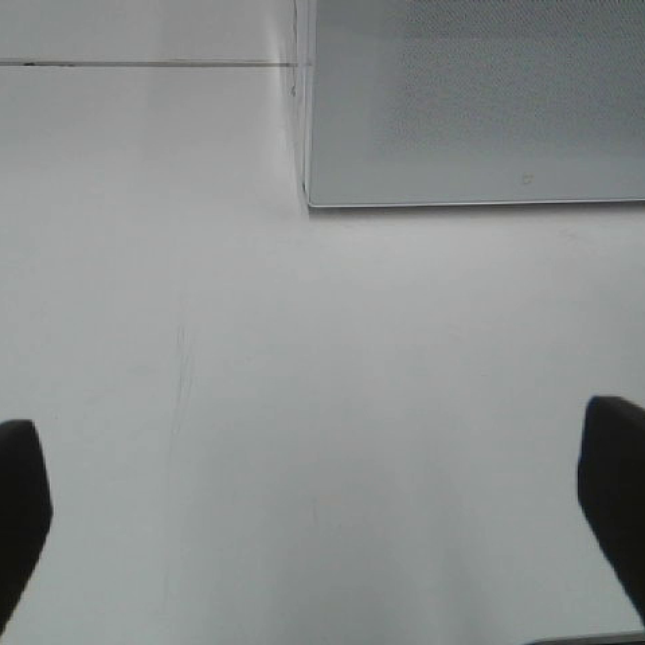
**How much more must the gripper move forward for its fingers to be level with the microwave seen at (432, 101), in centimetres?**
39 cm

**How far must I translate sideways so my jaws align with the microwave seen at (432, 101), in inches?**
Right by 3 in

